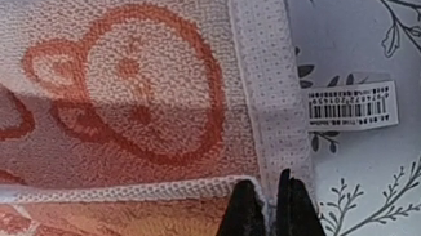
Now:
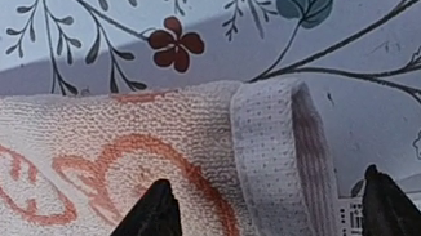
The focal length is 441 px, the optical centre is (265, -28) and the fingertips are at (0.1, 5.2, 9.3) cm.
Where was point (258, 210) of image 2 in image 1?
[248, 62]
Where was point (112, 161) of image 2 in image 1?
[99, 37]
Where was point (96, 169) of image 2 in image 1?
[78, 49]
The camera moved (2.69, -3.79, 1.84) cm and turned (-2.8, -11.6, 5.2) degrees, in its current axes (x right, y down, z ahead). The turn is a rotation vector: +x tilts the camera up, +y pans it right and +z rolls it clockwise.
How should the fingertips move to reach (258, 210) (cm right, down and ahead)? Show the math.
In image 1: (248, 62)
Lens distortion: too large to triangulate
Depth by eye ≈ 9.7 cm
Right of the camera ≈ -0.2 cm
Down from the camera ≈ 5.8 cm
From the fingertips = (right, down, depth) − fingertips = (-0.2, 5.8, 9.7) − (0.1, 5.2, 9.3) = (-0.3, 0.6, 0.4) cm
Between the fingers? yes
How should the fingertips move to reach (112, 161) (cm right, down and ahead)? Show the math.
In image 1: (99, 37)
Lens distortion: too large to triangulate
Depth by eye ≈ 11.5 cm
Right of the camera ≈ -4.4 cm
Down from the camera ≈ 5.5 cm
From the fingertips = (right, down, depth) − fingertips = (-4.4, 5.5, 11.5) − (0.1, 5.2, 9.3) = (-4.5, 0.3, 2.2) cm
Between the fingers? no
